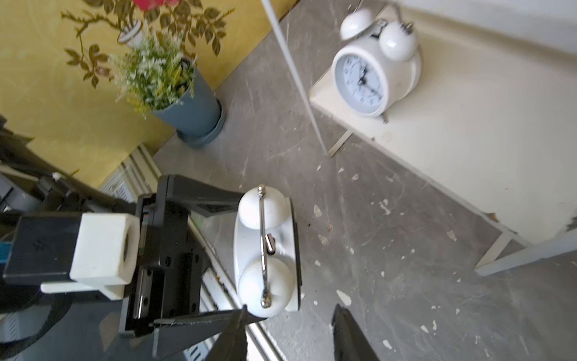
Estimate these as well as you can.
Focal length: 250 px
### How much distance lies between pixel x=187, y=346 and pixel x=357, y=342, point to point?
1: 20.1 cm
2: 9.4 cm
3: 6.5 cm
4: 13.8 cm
4: 13.8 cm

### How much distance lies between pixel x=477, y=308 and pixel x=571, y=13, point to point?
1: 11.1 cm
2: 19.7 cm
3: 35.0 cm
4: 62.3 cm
3: 35.0 cm

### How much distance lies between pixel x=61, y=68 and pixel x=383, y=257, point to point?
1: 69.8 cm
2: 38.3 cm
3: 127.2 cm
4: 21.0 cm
1: 69.8 cm

